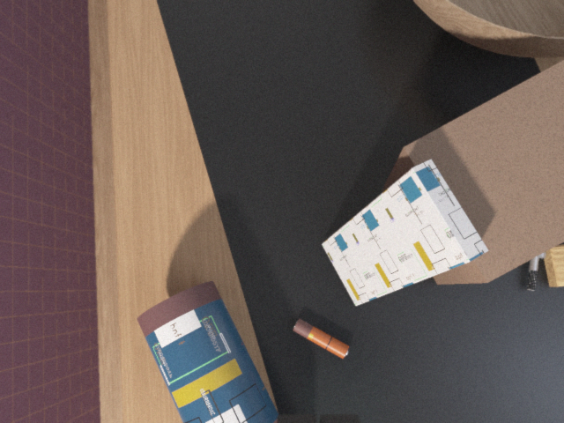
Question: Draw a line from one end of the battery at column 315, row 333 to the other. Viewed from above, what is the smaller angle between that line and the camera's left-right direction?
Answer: Around 28°

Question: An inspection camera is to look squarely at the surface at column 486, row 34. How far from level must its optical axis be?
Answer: Around 8°

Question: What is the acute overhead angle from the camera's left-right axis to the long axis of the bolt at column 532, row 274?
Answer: Around 79°

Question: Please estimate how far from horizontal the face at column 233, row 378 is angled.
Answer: Around 41°

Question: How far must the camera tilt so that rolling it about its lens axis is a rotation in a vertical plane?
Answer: Around 79°

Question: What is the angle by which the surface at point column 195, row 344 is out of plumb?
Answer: Around 74°

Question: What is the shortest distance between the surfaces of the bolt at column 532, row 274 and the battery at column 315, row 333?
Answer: Around 14cm

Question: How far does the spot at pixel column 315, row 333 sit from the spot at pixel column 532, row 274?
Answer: Around 17cm

